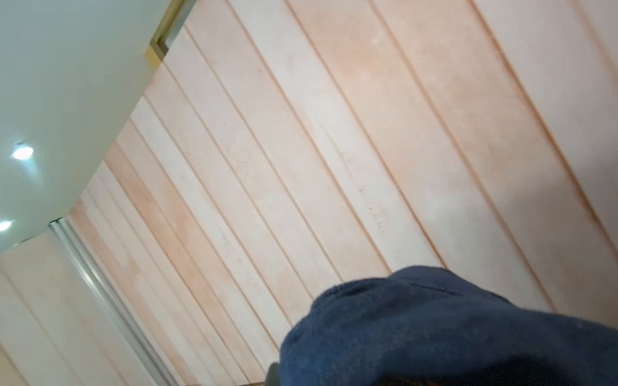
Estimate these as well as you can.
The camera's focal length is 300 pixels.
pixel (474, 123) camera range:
31.8 cm
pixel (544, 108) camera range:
29.1 cm
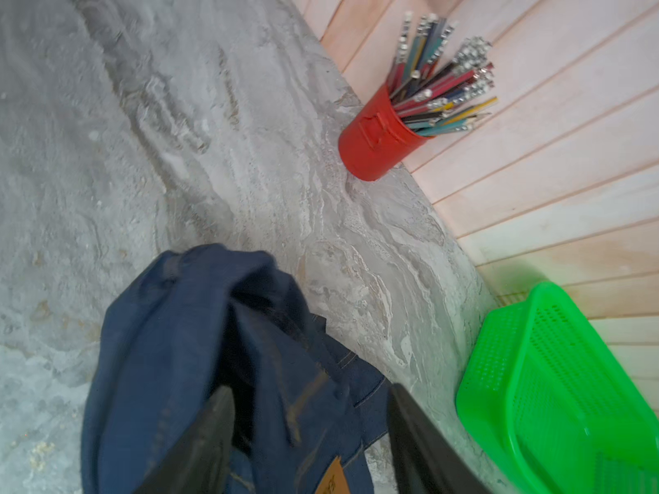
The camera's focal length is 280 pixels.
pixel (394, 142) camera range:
35.7 cm
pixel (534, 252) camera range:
48.1 cm
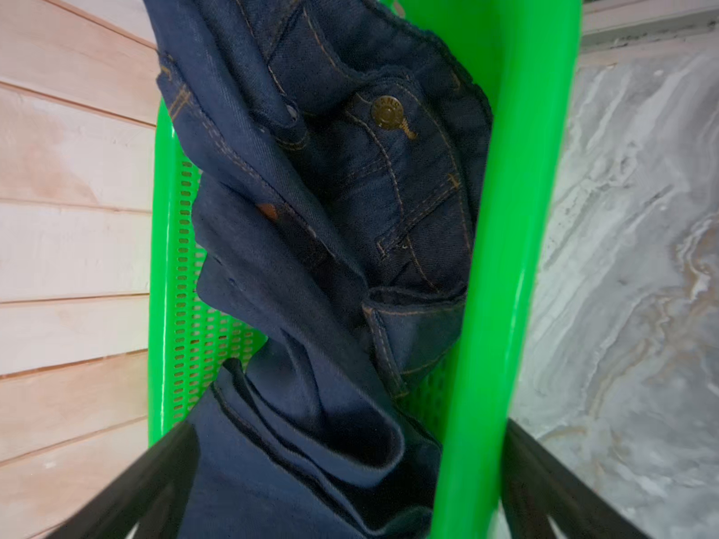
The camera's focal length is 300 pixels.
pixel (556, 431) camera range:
16.2 cm
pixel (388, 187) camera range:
18.3 cm
